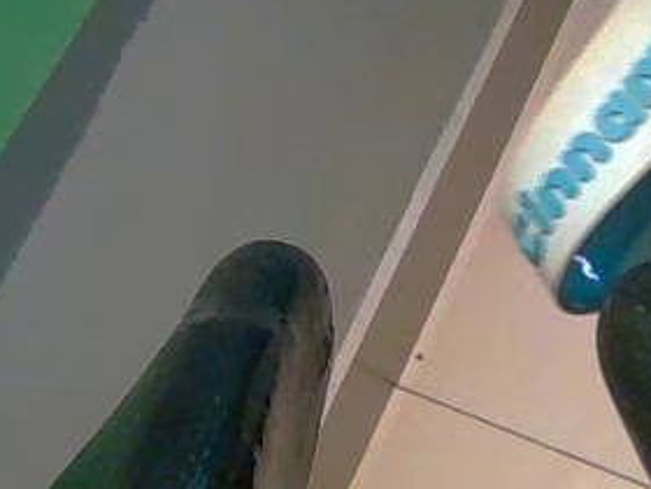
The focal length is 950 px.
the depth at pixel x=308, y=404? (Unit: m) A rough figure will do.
0.10

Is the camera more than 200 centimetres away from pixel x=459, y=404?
no

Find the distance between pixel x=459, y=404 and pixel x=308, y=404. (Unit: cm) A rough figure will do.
93

